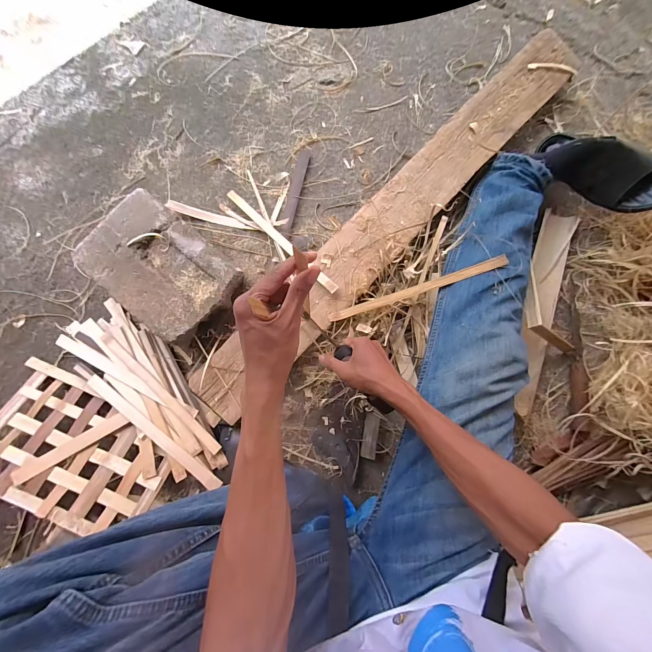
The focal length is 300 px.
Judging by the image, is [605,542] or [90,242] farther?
[90,242]

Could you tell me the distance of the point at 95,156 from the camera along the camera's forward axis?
2.357 feet

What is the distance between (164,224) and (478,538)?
72.4 centimetres

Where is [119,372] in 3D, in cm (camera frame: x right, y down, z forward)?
(-42.5, 9.7, 62.2)

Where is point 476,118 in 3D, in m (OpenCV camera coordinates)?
(0.323, -0.445, 0.647)

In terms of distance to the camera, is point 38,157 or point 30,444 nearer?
point 30,444

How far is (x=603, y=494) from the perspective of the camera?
1.924ft

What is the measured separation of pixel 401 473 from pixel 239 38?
1038 millimetres

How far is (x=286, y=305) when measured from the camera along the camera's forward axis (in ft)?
0.992

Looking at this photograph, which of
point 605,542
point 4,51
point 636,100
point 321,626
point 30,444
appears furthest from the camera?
point 4,51

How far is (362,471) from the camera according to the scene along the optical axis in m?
0.611

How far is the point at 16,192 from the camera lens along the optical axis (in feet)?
2.308

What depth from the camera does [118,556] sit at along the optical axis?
0.970 ft

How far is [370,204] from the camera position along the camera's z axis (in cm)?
63.3

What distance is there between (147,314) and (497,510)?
0.614 meters

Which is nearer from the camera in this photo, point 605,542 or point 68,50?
point 605,542

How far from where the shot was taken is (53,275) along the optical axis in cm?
67.3

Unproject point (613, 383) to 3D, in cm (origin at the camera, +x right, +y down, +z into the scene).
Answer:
(52.0, 10.4, 54.6)

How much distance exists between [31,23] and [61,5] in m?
0.090

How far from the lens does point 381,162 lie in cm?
70.7

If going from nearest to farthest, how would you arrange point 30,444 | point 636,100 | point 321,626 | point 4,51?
point 321,626
point 30,444
point 636,100
point 4,51

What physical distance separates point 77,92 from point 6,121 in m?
0.181

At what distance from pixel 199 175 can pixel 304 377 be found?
0.535m
